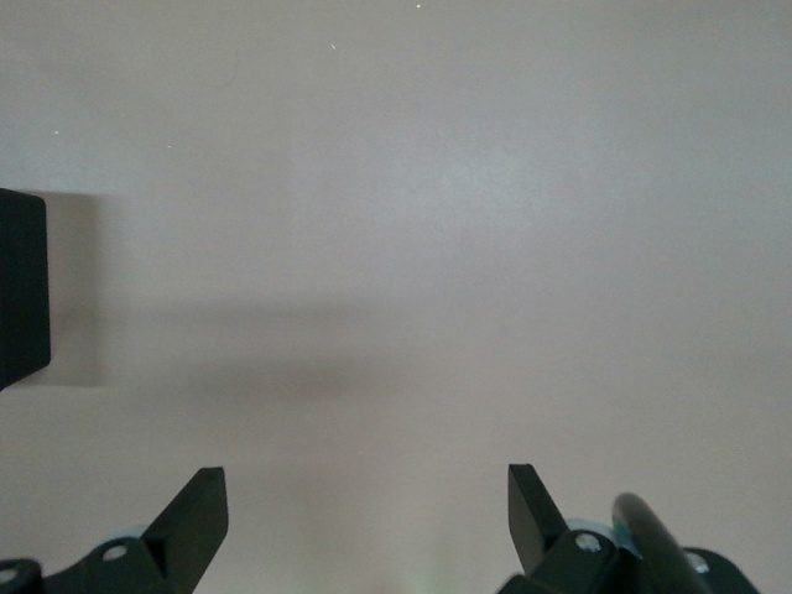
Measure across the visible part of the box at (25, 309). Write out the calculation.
True size ≈ 22.0 cm
Endpoints: (25, 193), (25, 376)
Size in pixels = 376 − 193 = 183 px
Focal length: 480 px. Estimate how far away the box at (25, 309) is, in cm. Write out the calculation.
Depth = focal length × true size / size in pixels = 480 × 22.0 / 183 = 57.7 cm
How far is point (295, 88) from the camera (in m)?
0.591
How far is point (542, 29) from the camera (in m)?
0.584
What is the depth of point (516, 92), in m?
0.594
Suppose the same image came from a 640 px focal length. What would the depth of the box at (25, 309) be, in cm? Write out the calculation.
Depth = focal length × true size / size in pixels = 640 × 22.0 / 183 = 76.9 cm
